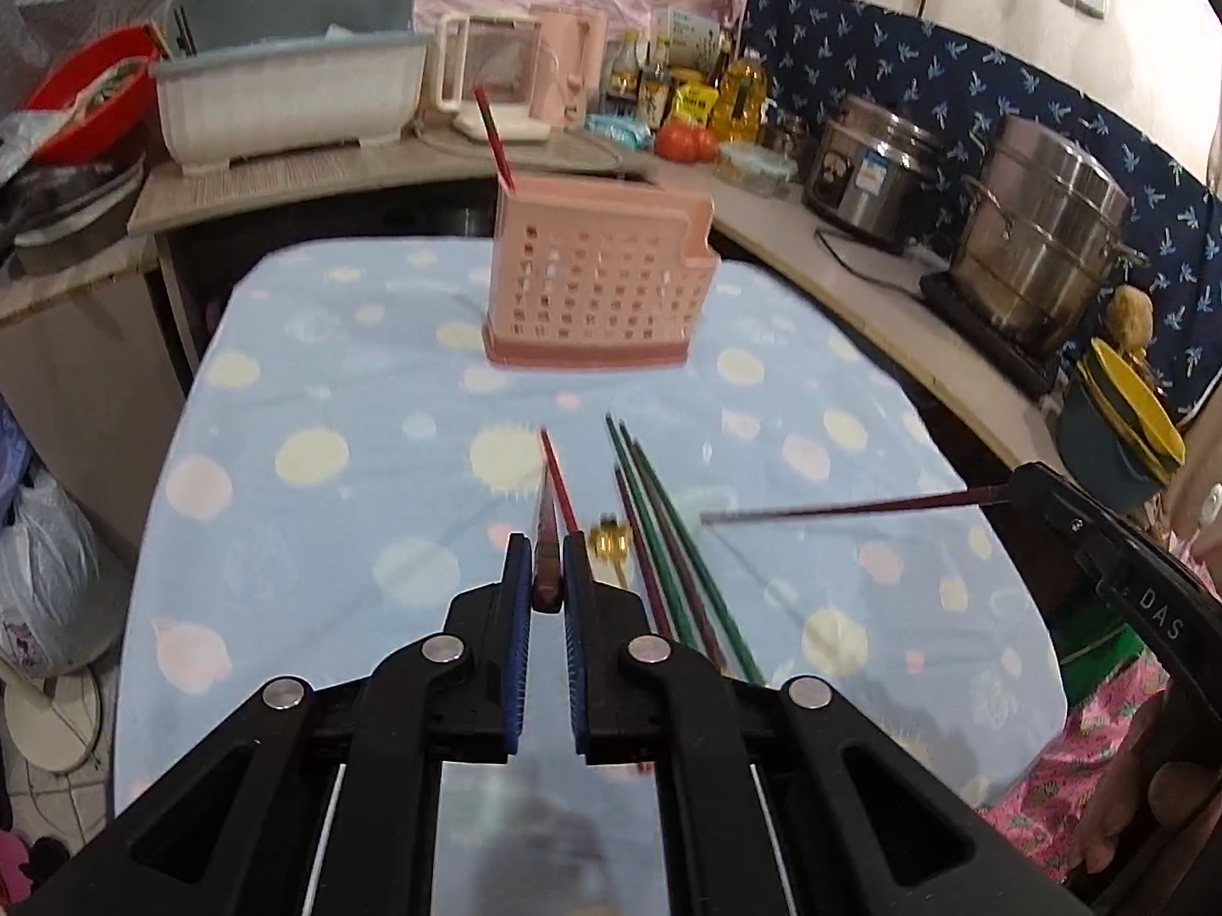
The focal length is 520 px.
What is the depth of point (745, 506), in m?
0.351
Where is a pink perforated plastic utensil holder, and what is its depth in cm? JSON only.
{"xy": [603, 269], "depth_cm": 38.5}
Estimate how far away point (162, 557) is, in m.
0.236
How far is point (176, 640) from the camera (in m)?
0.209
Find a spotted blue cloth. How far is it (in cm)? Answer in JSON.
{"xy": [354, 463], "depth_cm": 32.9}
